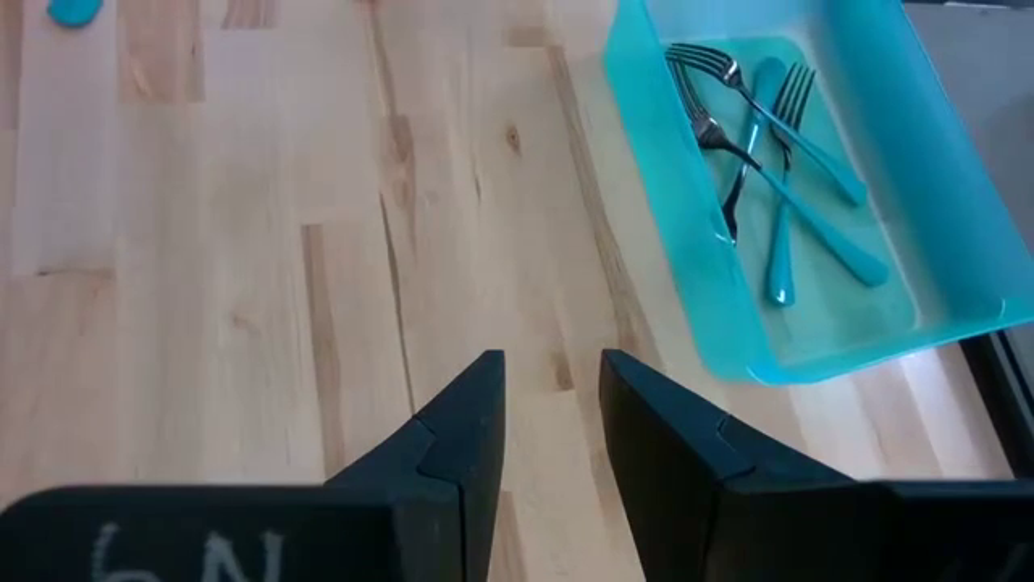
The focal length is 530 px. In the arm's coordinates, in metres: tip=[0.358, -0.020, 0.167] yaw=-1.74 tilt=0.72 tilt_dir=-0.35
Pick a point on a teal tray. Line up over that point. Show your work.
Teal tray: pixel (931, 225)
Spot straight below the gripper: (481, 436)
Gap right in the picture ≈ 0.289 m
Gap up in the picture ≈ 0.134 m
Picture right, in the arm's axes = (cos(yaw), sin(yaw)) = (cos(-1.74), sin(-1.74)) = (-0.168, -0.986)
Picture up, in the arm's axes = (-sin(yaw), cos(yaw)) = (0.986, -0.168)
Move = gap right × picture right + gap up × picture up = 0.289 × (-0.168, -0.986) + 0.134 × (0.986, -0.168) = (0.084, -0.307) m
Target = tip + move = (0.358, -0.020) + (0.084, -0.307) = (0.442, -0.327) m
Length of the move = √(0.084² + (-0.307)²) = 0.318 m
Lined up to begin with (within 0.02 m)? 0.318 ≥ 0.02, so no
